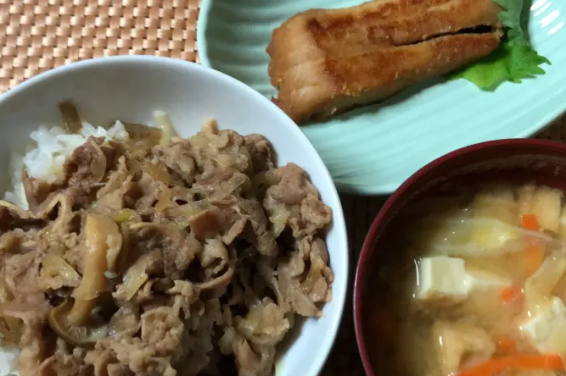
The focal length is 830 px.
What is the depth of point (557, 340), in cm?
26.6
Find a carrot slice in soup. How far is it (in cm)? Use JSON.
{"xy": [503, 365], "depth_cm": 26.6}
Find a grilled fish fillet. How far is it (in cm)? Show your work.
Location: (383, 45)
Edge pixels: (272, 82), (498, 6)
Size in pixels = sqrt((498 - 272)^2 + (82 - 6)^2) = 238 px
True size ≈ 9.5 cm
Distance from the camera = focal length * true size / size in pixels = 830 * 9.5 / 238 = 33.1 cm
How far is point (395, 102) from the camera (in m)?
0.338
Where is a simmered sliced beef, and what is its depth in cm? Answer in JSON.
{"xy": [159, 279], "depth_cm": 24.5}
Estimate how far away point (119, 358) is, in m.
0.236
